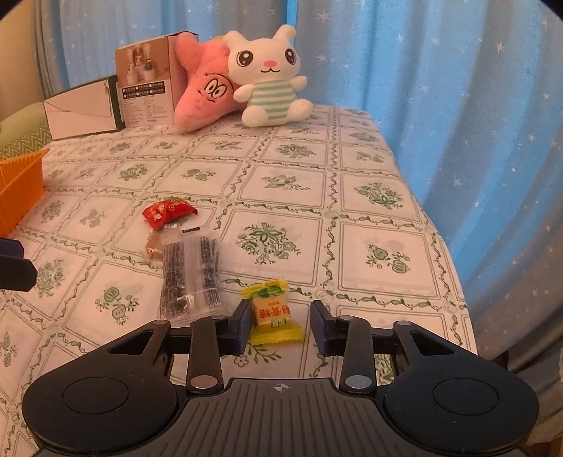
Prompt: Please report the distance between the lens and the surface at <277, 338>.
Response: about 6.0 inches

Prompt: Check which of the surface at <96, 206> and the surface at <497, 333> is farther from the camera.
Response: the surface at <497, 333>

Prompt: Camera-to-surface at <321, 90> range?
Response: about 20.9 inches

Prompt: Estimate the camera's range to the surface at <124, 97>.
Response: about 16.3 inches

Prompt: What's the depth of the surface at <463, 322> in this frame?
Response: about 6.3 inches

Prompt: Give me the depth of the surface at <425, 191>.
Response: about 25.5 inches

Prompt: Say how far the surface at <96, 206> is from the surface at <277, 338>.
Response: about 10.3 inches

